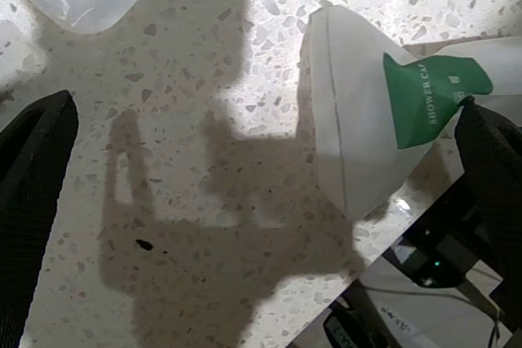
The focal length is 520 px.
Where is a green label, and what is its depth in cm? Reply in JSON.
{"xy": [432, 82], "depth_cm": 13.9}
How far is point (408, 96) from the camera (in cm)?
14.2
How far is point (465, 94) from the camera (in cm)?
13.8
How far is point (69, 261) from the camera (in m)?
0.187
